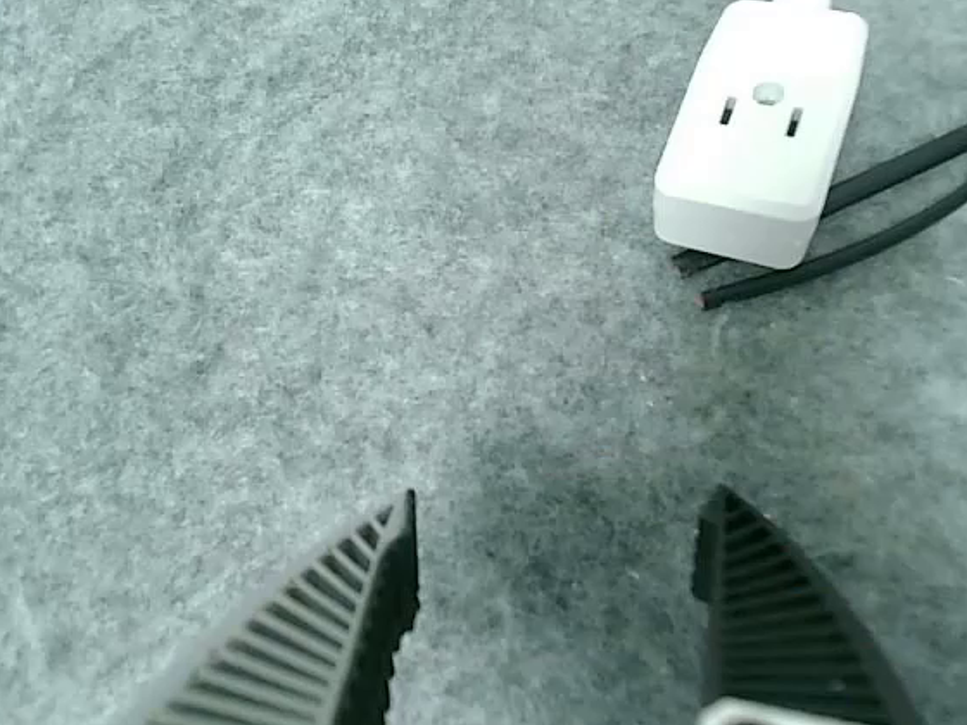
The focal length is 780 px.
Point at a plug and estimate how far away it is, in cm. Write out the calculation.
Location: (748, 161)
Edge pixels: (684, 96), (840, 144)
Size in the image = sqrt((840 - 684)^2 + (144 - 96)^2) = 163 px
Real size ≈ 2.9 cm
Distance = focal length * real size / size in the image = 780 * 2.9 / 163 = 13.9 cm
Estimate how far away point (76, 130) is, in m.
0.193
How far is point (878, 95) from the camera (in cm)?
16.4
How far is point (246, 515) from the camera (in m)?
0.159
